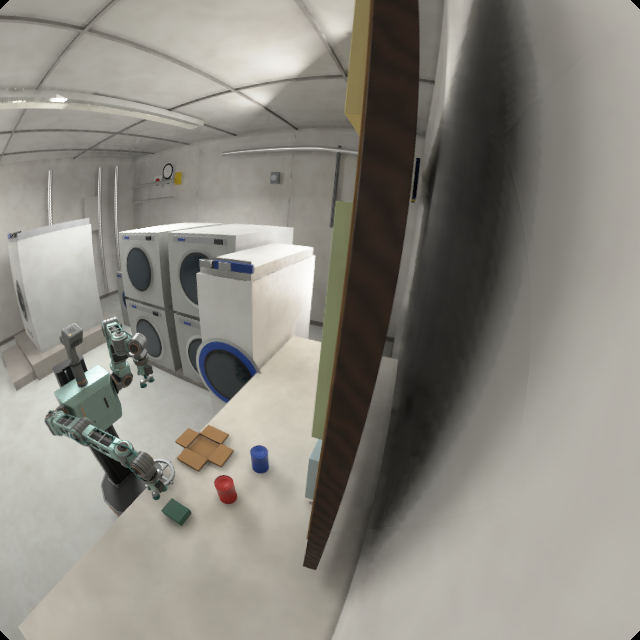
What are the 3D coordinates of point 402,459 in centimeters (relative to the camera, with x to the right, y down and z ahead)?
(24.6, 41.6, 70.2)

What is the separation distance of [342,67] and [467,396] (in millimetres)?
2560

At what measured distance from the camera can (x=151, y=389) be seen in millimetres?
2634

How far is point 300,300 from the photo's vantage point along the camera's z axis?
2503 millimetres

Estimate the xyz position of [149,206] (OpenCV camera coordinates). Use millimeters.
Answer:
(-3902, -2598, 4912)

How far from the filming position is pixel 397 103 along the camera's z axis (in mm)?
188

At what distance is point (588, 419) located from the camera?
0.095m

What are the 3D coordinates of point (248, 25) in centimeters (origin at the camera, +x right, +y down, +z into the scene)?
(-47.3, -194.9, 95.2)

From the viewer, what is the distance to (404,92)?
7.11 inches

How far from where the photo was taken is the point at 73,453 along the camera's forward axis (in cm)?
153.4

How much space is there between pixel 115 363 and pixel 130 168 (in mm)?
6343

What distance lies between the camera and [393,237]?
239mm

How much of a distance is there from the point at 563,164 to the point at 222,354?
6.591ft

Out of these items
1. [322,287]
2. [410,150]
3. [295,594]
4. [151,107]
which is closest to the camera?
[410,150]

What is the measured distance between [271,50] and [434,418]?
2.516 m

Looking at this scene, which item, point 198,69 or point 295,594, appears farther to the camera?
point 198,69

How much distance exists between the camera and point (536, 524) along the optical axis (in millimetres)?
100

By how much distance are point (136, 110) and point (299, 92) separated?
191.0 centimetres

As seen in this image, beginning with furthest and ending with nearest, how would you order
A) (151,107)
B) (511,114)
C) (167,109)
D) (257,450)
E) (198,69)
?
(167,109), (151,107), (198,69), (257,450), (511,114)

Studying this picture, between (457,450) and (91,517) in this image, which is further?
(91,517)

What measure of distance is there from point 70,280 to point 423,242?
4.442 meters

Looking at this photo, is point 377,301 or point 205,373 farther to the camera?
point 205,373

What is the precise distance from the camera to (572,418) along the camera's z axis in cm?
11.1
